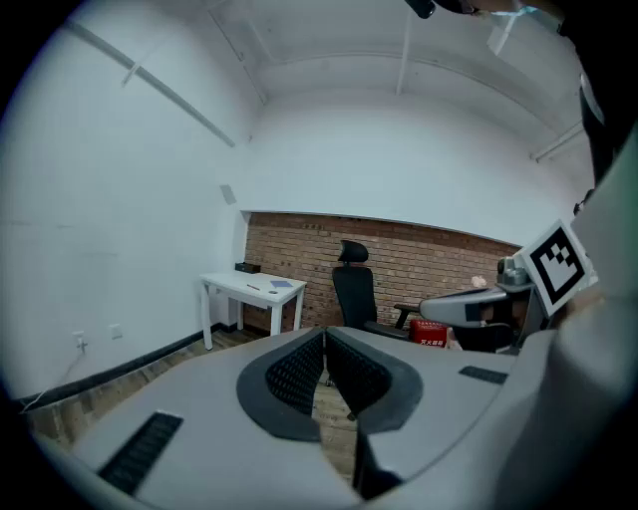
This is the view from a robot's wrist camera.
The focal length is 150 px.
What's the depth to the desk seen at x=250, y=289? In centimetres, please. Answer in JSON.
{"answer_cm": 100.4}

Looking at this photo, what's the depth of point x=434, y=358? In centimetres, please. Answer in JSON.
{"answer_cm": 5.4}

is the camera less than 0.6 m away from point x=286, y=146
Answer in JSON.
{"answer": false}

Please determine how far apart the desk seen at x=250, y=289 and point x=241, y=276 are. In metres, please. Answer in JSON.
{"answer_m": 0.386}

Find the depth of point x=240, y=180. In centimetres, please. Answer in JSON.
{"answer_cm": 151.5}

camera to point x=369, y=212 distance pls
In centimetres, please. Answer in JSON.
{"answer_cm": 125.6}

